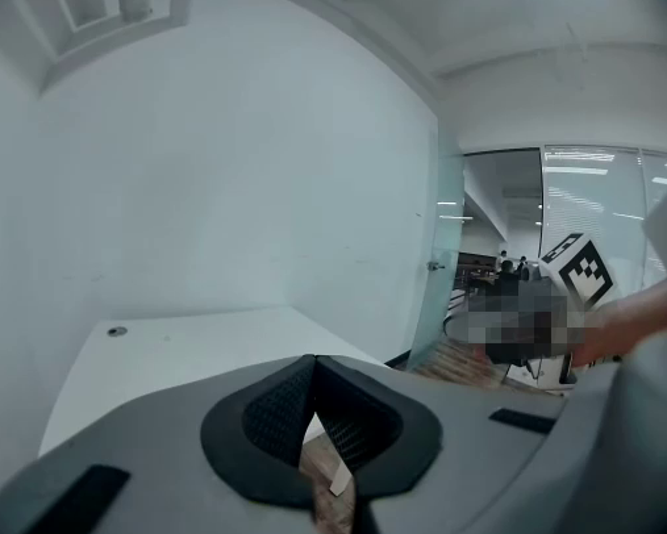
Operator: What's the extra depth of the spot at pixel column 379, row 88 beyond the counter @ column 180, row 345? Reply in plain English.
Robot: Approximately 24.3 in.
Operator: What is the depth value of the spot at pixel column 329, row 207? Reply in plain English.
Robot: About 38.9 in.
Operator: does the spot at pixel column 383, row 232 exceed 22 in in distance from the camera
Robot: Yep.
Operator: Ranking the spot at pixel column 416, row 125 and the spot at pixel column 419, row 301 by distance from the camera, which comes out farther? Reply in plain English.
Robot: Farther: the spot at pixel column 419, row 301
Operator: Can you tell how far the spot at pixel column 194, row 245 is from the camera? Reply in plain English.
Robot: The spot at pixel column 194, row 245 sits about 24.9 in away.
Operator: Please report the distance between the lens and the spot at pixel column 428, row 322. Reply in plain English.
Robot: Roughly 70.6 in from the viewpoint.
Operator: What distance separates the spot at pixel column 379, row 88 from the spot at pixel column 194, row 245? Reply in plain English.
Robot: Close to 59.0 in.
